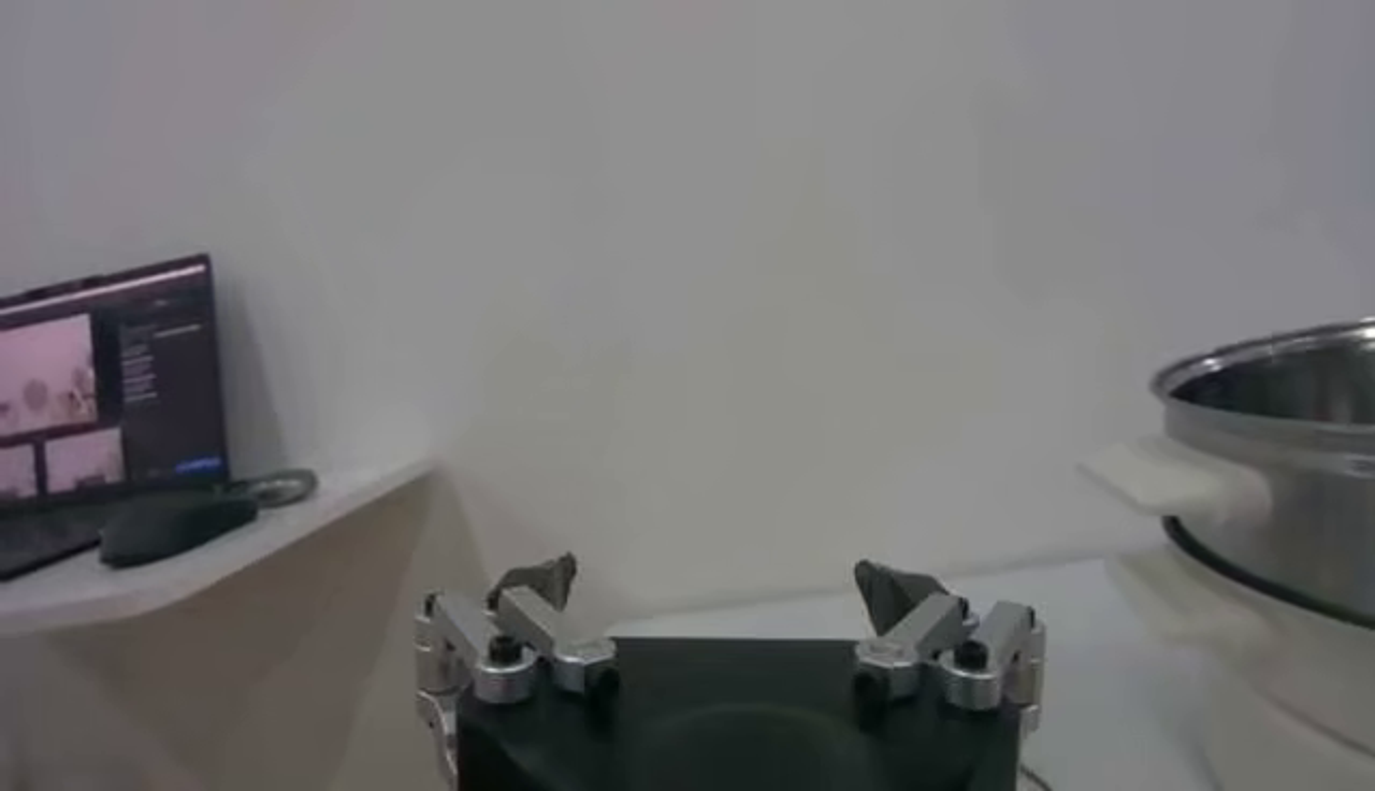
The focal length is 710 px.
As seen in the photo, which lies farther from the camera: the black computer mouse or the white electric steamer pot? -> the black computer mouse
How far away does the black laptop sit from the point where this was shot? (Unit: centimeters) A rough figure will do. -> roughly 76 cm
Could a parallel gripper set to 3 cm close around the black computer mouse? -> no
